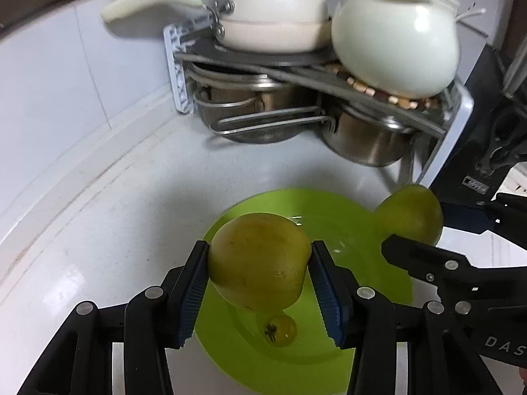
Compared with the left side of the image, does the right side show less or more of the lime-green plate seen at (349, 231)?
More.
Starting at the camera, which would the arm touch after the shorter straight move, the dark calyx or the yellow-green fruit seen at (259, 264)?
The yellow-green fruit.
